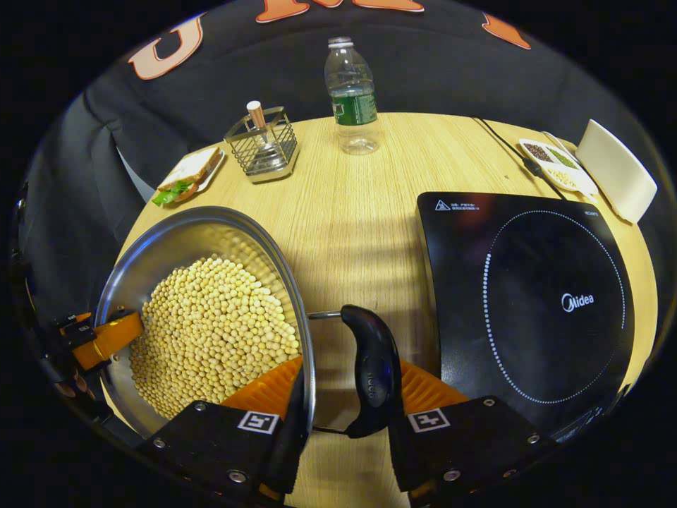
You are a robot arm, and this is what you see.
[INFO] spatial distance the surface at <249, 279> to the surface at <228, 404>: 149 mm
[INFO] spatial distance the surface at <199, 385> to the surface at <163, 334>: 78 mm
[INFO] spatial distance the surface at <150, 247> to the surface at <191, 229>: 63 mm
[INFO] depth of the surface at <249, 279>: 204 mm
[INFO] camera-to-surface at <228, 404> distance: 68 mm
